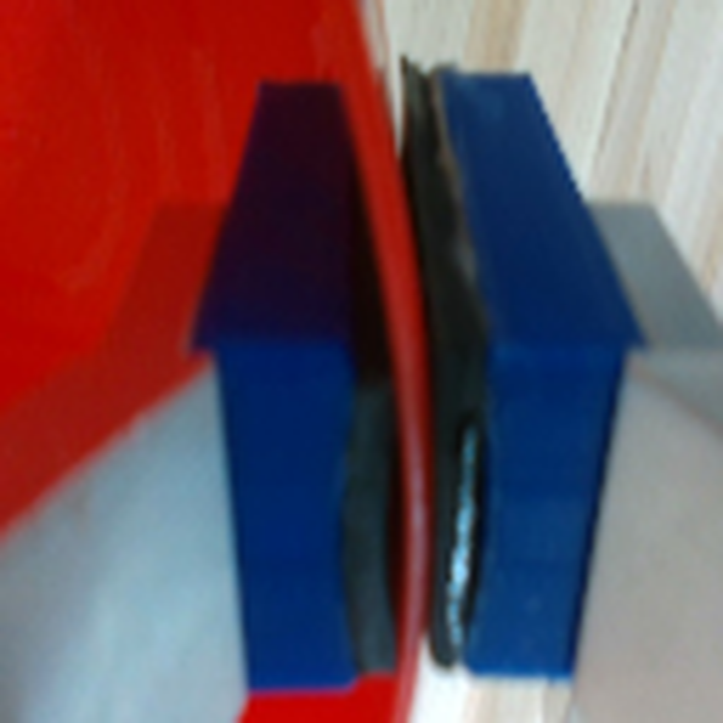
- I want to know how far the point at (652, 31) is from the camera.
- ~377 millimeters
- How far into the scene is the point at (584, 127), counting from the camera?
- ~376 millimeters
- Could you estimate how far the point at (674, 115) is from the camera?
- ~402 millimeters
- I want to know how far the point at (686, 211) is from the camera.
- ~427 millimeters
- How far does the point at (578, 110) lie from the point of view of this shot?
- ~371 millimeters
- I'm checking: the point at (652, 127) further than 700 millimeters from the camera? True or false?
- False
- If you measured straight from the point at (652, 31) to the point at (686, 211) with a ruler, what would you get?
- ~92 millimeters
